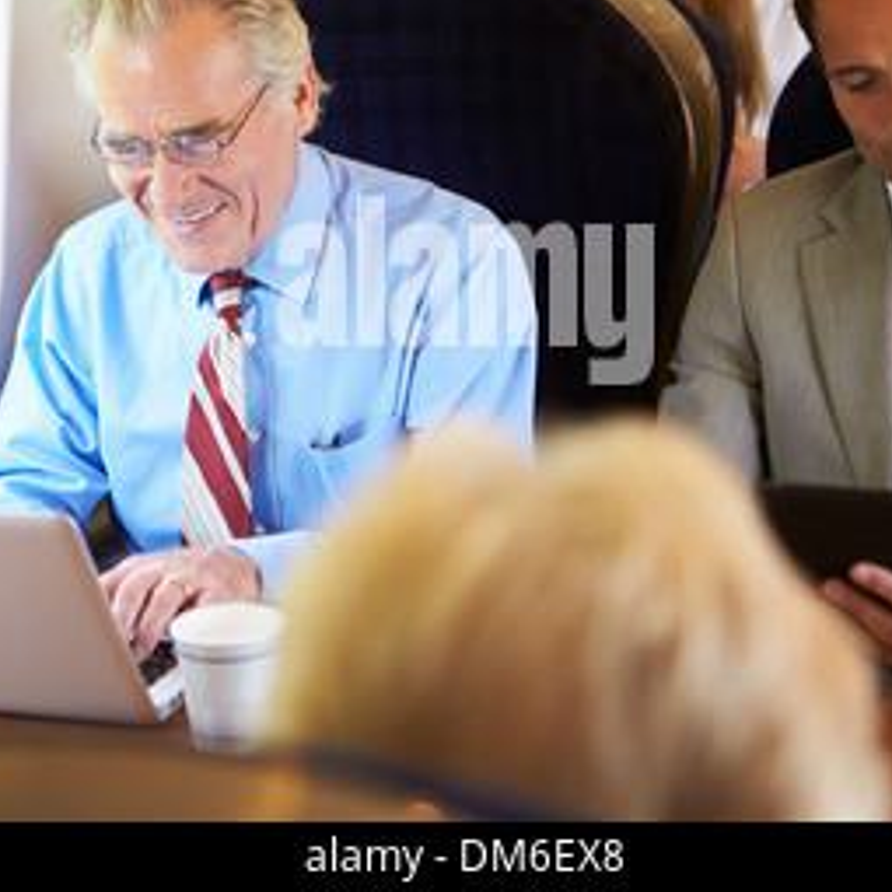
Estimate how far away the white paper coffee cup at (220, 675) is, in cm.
144.1
